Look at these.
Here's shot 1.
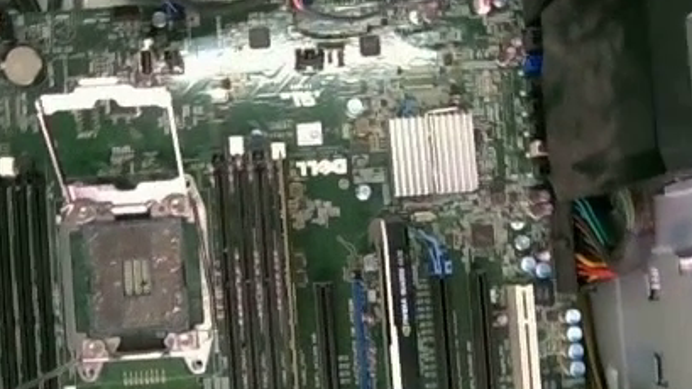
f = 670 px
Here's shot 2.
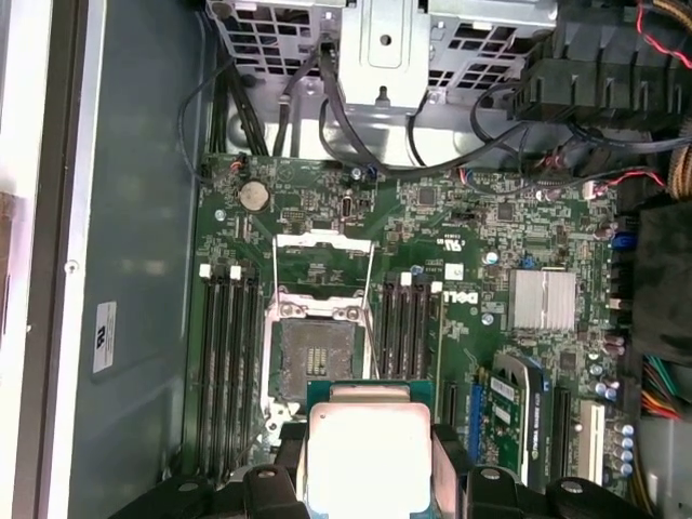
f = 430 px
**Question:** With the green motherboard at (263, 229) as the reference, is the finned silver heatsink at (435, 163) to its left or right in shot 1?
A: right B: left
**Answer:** A

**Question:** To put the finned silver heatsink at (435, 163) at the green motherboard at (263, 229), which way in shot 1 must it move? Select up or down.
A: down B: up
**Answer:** A

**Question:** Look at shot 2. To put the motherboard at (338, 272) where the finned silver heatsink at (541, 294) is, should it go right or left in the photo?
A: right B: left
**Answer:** A

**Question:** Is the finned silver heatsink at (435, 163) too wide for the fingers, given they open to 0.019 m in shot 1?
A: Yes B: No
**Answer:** A

